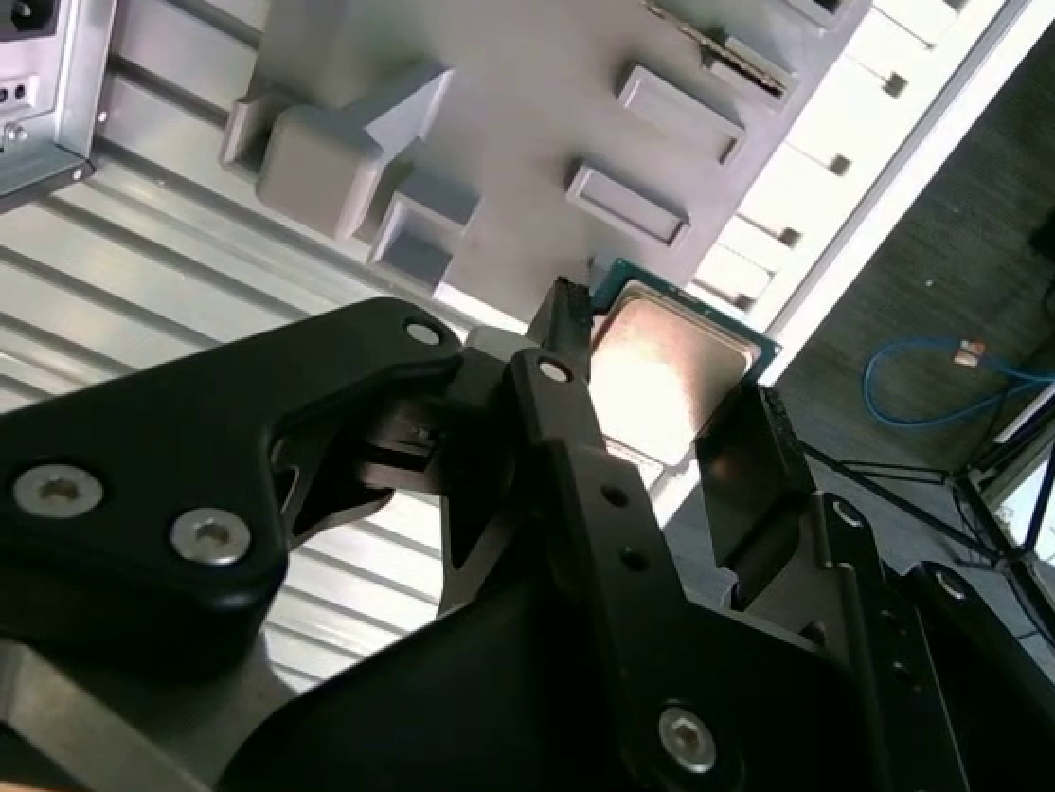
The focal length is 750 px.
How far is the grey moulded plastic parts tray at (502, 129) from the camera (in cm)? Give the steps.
Physical size ≈ 23.7 cm
Edges: (224, 144), (779, 144)
Apparent size = 779 - 224 = 555 px
Distance = focal length · physical size / apparent size = 750 · 23.7 / 555 = 32.0 cm
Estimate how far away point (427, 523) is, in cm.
46.9
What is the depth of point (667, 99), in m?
0.318
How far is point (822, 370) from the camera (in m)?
1.382
